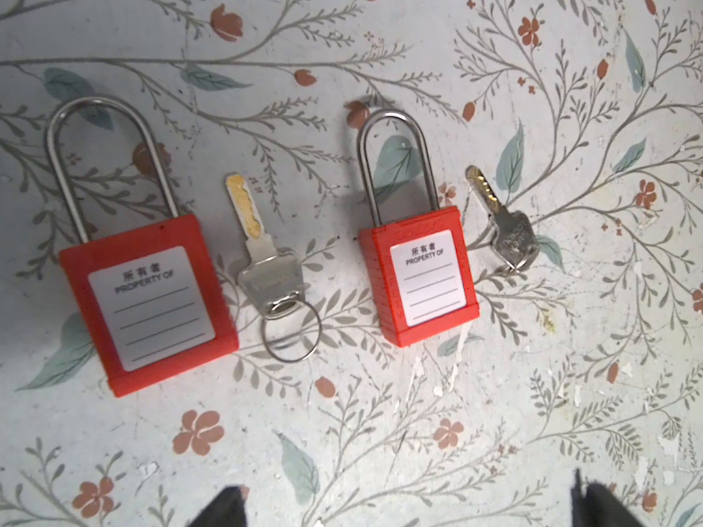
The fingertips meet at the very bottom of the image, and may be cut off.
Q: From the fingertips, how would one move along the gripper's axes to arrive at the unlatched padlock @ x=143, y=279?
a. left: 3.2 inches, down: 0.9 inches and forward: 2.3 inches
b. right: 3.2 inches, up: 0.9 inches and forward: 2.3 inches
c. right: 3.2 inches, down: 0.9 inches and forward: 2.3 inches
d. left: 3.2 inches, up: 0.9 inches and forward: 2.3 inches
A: d
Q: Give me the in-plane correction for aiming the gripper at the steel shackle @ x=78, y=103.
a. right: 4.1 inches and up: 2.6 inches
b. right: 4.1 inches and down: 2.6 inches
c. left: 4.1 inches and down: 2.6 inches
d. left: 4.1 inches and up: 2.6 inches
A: d
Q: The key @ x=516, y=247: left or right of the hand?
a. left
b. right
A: b
